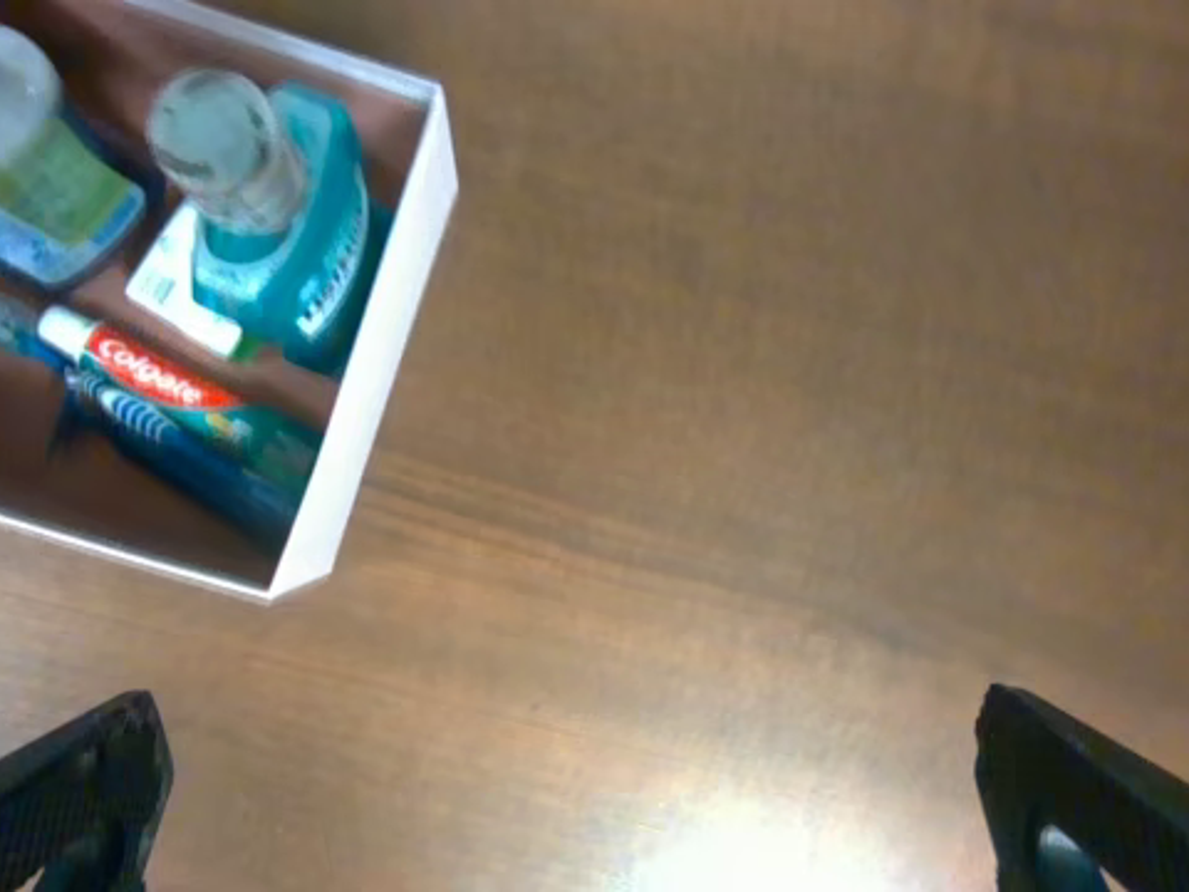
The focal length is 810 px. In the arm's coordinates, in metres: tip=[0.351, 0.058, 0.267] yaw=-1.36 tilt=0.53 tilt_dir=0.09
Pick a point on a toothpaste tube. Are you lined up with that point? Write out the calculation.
Toothpaste tube: pixel (248, 432)
Where the gripper would land: (511, 574)
Error right in the image ≈ -0.119 m
Error up in the image ≈ 0.063 m
Image right, in the arm's axes = (cos(yaw), sin(yaw)) = (cos(-1.36), sin(-1.36)) = (0.209, -0.978)
Image up, in the arm's axes = (-sin(yaw), cos(yaw)) = (0.978, 0.209)
Move = error right × image right + error up × image up = -0.119 × (0.209, -0.978) + 0.063 × (0.978, 0.209) = (0.037, 0.130) m
New position = tip + move = (0.351, 0.058) + (0.037, 0.130) = (0.388, 0.188) m
Distance to move = √(0.037² + 0.130²) = 0.135 m
Lined up (within 0.02 m)? 0.135 ≥ 0.02, so no
